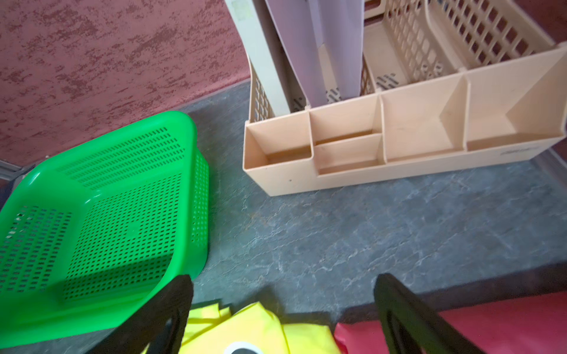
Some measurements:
Distance of the red cloth at [511, 321] from the gripper fingertips?
[A] 54 millimeters
[B] 106 millimeters
[C] 208 millimeters
[D] 28 millimeters
-> C
In the picture from the camera on the wrist, what's the up/down difference between the beige file organizer at [444, 114] and the gripper's direction line?
[A] 42 millimeters up
[B] 42 millimeters down
-> A
What's the forward offset of the beige file organizer at [444, 114] from the fingertips along the tool axis?
[A] 120 millimeters
[B] 79 millimeters
[C] 274 millimeters
[D] 181 millimeters
-> D
In the photo, does the beige file organizer at [444, 114] appear to the left of the hand?
[A] Yes
[B] No
-> B
